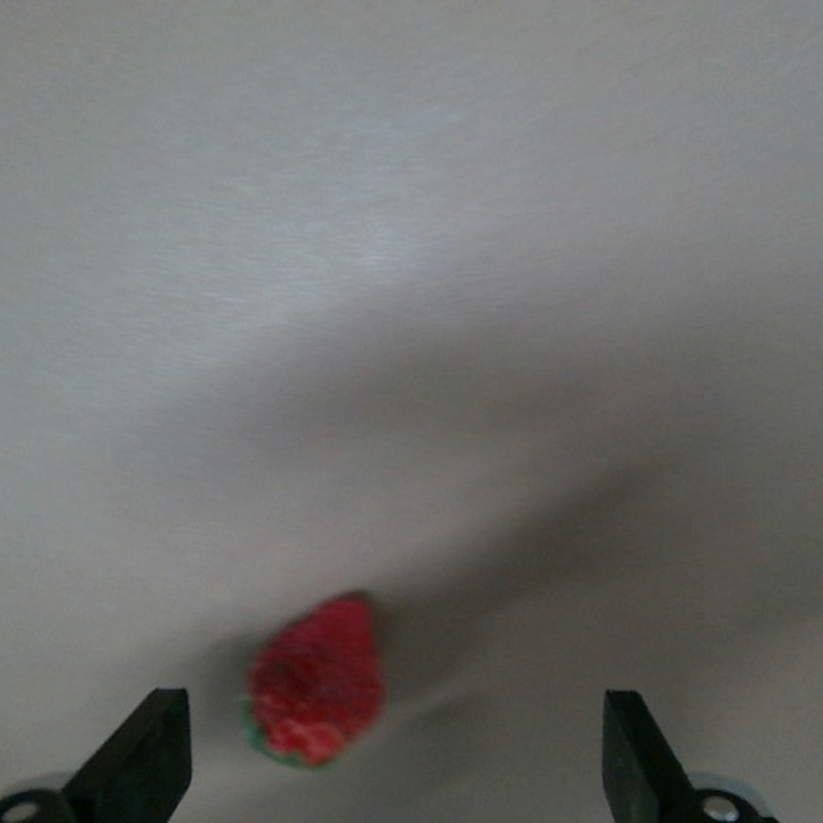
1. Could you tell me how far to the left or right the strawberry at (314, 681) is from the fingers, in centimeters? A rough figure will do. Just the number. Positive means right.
-2
